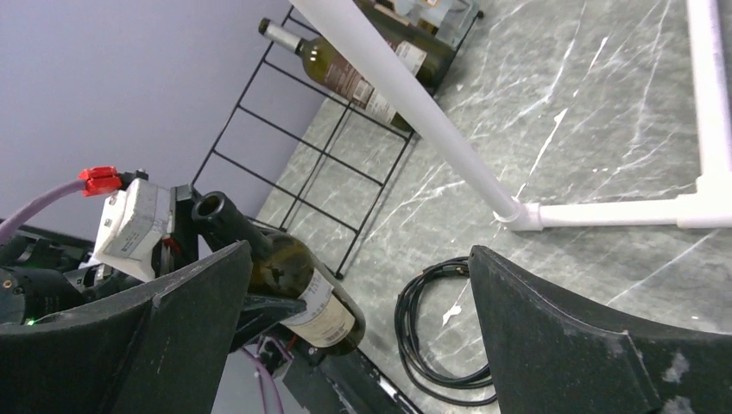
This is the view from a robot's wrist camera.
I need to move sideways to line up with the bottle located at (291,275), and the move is 6.9 cm left.
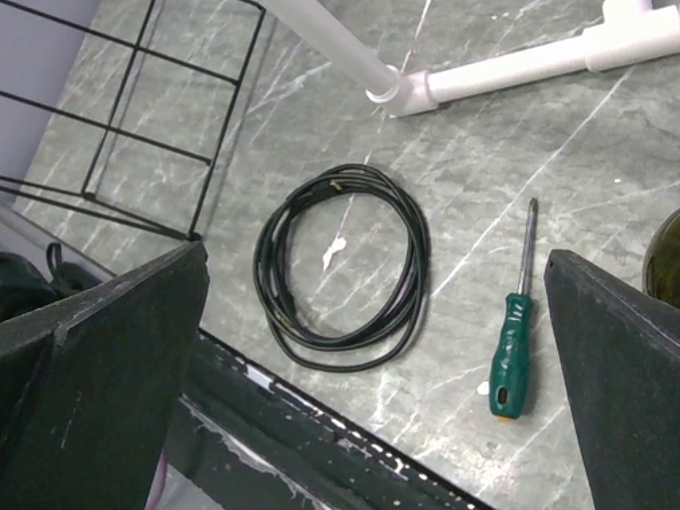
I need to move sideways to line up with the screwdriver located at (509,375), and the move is 8.4 cm right.
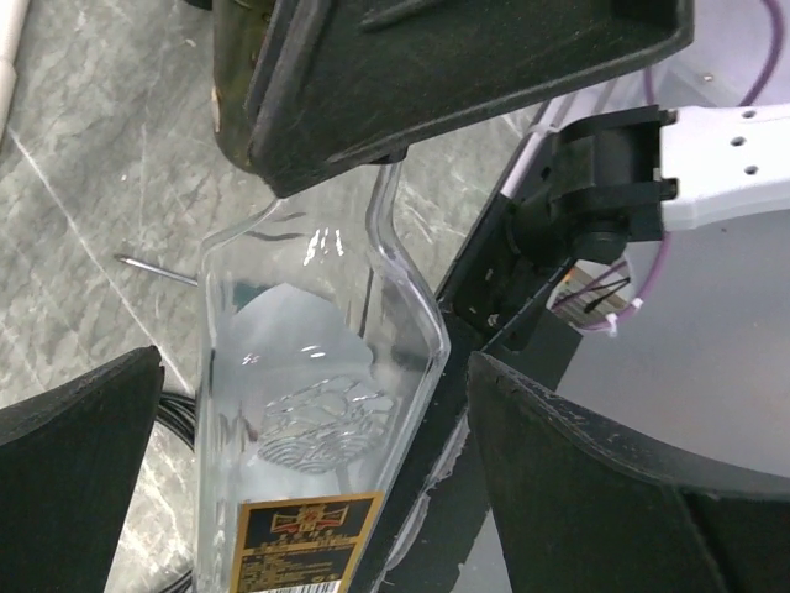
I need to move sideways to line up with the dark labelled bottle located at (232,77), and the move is 5.4 cm left.
